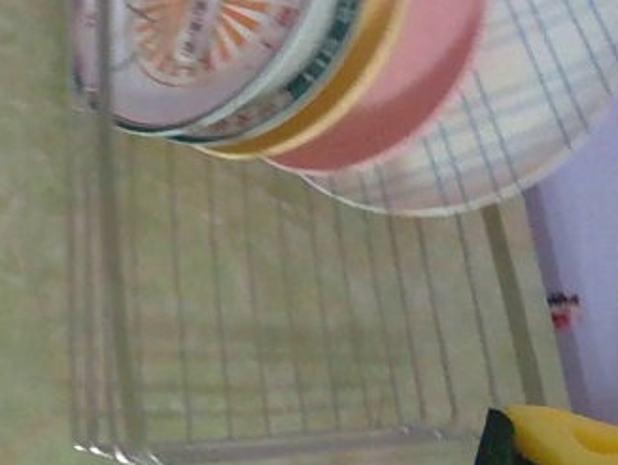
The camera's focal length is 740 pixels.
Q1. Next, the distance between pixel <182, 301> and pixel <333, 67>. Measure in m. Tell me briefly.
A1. A string stretched from pixel <182, 301> to pixel <333, 67> would measure 0.180m.

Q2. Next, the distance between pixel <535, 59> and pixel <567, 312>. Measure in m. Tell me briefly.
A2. A string stretched from pixel <535, 59> to pixel <567, 312> would measure 0.410m.

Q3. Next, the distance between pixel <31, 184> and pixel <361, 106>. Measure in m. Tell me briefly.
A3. A string stretched from pixel <31, 184> to pixel <361, 106> would measure 0.217m.

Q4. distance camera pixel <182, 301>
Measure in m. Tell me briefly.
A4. From where the picture was taken, pixel <182, 301> is about 0.474m away.

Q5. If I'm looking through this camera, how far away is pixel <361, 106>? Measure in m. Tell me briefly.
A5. Measured from the camera, pixel <361, 106> is 0.493m away.

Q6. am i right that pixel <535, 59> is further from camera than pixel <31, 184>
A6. Yes

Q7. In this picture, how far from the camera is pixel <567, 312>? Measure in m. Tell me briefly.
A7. The z-distance from the camera to pixel <567, 312> is 0.832m.

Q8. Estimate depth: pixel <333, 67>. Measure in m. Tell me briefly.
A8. In camera coordinates, pixel <333, 67> has a depth of 0.397m.

